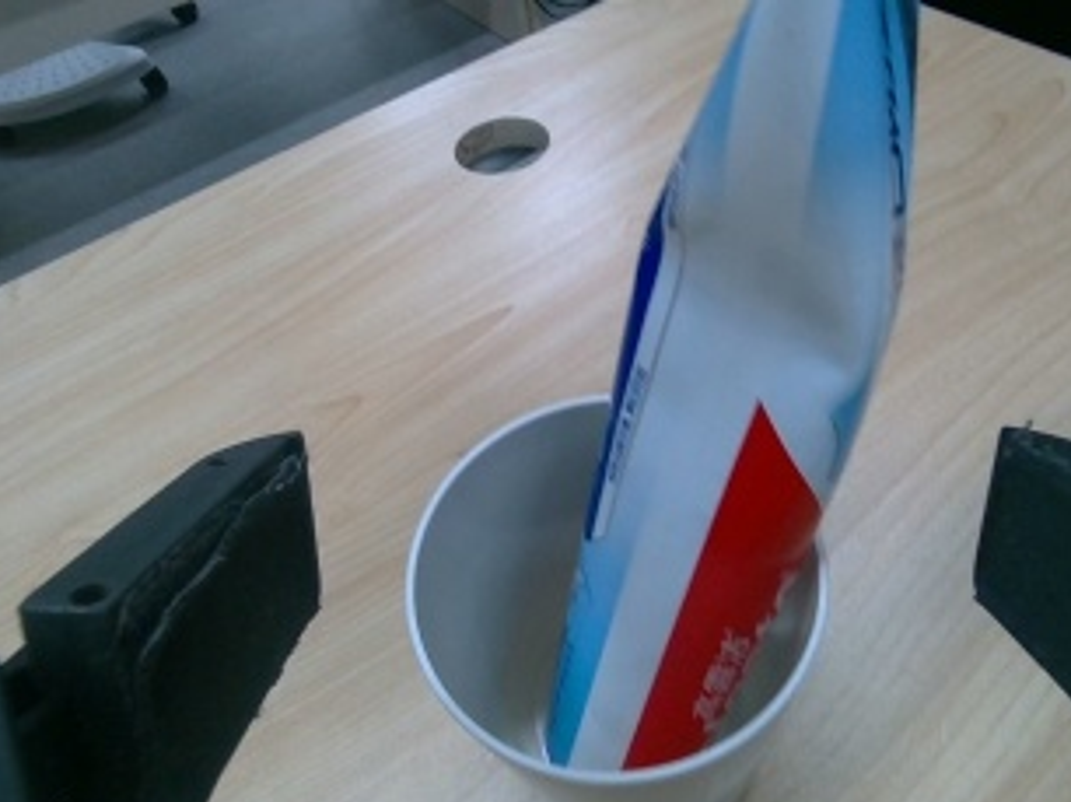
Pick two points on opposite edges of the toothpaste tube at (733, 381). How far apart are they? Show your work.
Real size ≈ 3.9 cm
Edge pixels: (620, 358), (863, 408)
Apparent size = sqrt((863 - 620)^2 + (408 - 358)^2) = 248 px
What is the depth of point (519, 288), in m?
0.325
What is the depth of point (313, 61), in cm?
176.0
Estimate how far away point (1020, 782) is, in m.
0.192
